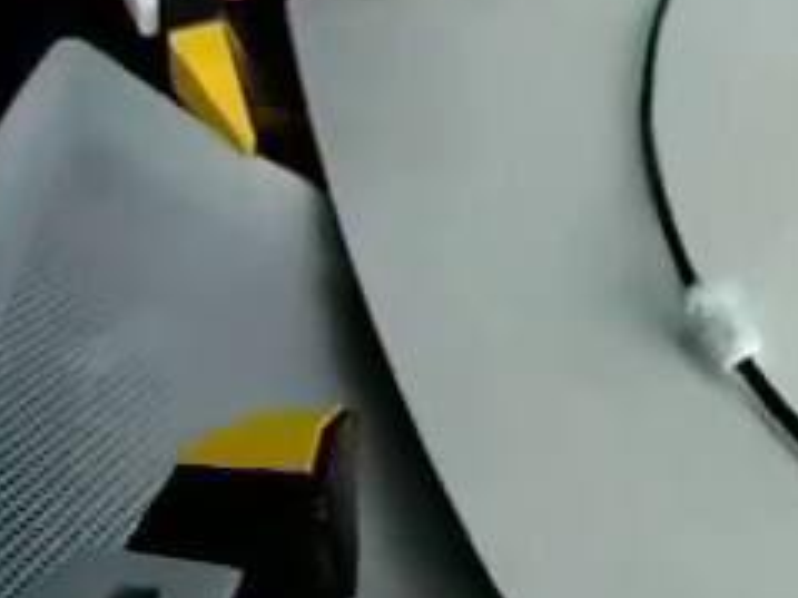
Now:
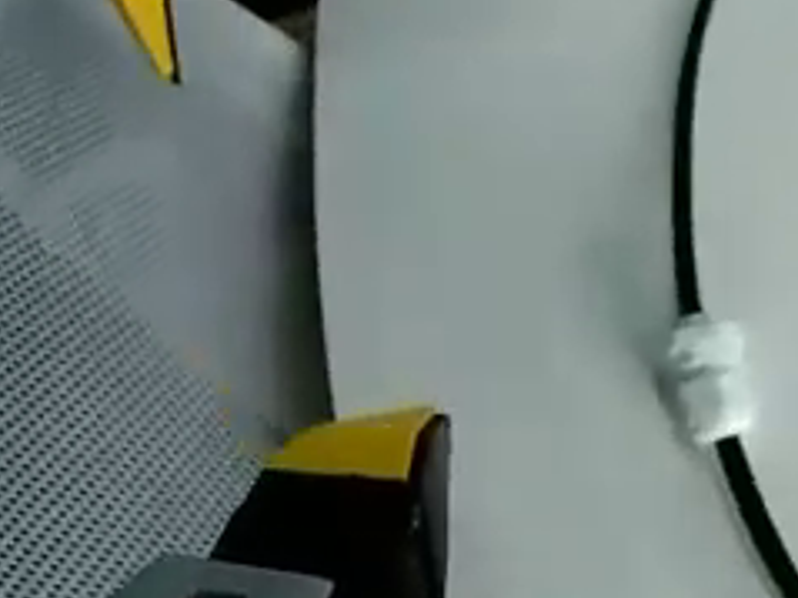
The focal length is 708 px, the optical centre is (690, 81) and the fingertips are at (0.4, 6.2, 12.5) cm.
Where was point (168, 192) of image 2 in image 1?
[222, 334]
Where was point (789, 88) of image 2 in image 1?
[725, 124]
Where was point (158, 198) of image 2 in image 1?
[212, 344]
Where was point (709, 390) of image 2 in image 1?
[721, 329]
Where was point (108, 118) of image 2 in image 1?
[160, 271]
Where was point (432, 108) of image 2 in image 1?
[447, 203]
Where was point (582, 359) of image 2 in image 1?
[619, 341]
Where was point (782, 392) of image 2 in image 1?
[775, 324]
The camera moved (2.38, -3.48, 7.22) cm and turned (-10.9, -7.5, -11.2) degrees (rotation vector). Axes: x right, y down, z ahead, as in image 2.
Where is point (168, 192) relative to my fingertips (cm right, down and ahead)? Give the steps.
In image 1: (222, 334)
Lens distortion: too large to triangulate
Estimated depth ≈ 21.5 cm
Right of the camera ≈ -20.0 cm
Down from the camera ≈ 4.2 cm
Offset = (right, down, depth) − fingertips = (-20.0, 4.2, 21.5) − (0.4, 6.2, 12.5) = (-20.4, -2.0, 9.0) cm
Would closing now pinch that exact spot? no
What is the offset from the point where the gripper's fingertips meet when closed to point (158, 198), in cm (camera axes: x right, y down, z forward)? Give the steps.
In image 1: (212, 344)
Lens distortion: too large to triangulate
Estimated depth ≈ 21.0 cm
Right of the camera ≈ -20.2 cm
Down from the camera ≈ 4.4 cm
Offset = (right, down, depth) − fingertips = (-20.2, 4.4, 21.0) − (0.4, 6.2, 12.5) = (-20.6, -1.8, 8.5) cm
Would closing now pinch that exact spot? no
